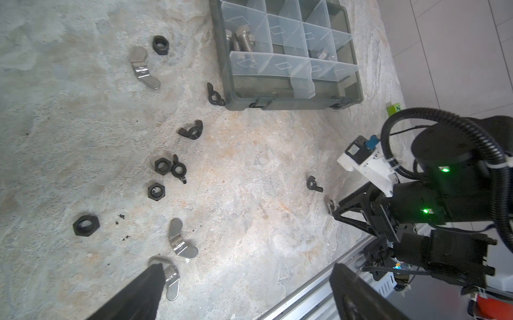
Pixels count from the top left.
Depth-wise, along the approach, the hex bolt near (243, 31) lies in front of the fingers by 11.4 in.
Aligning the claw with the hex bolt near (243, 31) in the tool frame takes 0.1 in to the left and 5.7 in up.
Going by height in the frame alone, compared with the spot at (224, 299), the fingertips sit higher.
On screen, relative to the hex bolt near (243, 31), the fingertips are lower.
